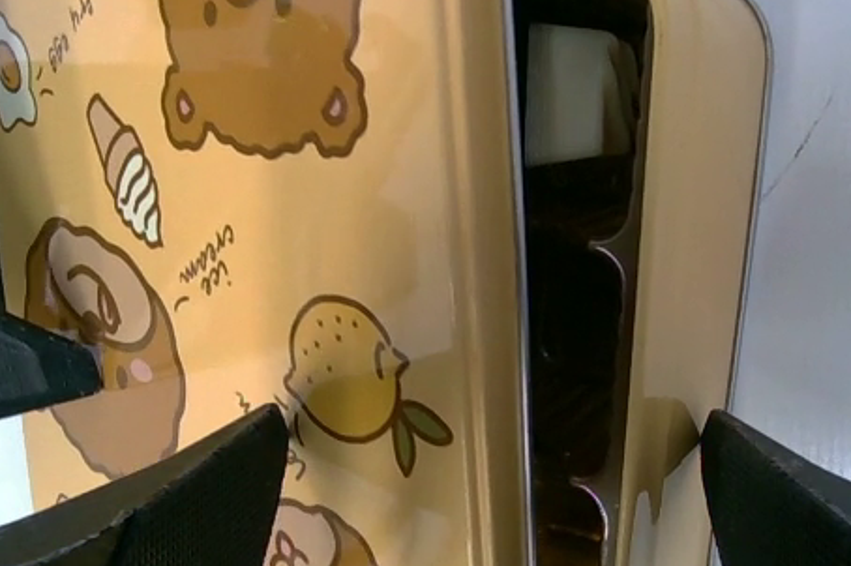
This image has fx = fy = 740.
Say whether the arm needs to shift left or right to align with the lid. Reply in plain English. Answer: I'm going with left.
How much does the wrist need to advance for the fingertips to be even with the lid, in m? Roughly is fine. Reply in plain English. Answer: 0.04 m.
